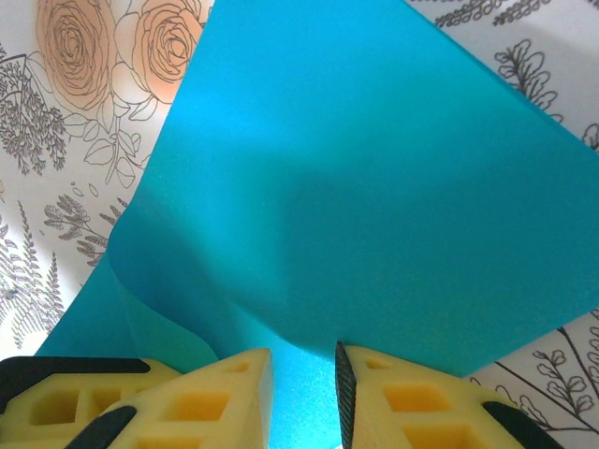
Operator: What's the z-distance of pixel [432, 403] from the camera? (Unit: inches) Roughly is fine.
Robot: about 3in
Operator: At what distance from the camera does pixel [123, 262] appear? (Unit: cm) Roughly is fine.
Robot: about 13cm
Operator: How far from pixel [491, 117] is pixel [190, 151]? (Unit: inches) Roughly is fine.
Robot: about 3in
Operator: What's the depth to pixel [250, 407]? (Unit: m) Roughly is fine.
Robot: about 0.06m
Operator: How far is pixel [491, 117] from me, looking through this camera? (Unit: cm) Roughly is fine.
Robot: about 6cm
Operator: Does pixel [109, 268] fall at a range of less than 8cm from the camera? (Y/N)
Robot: N
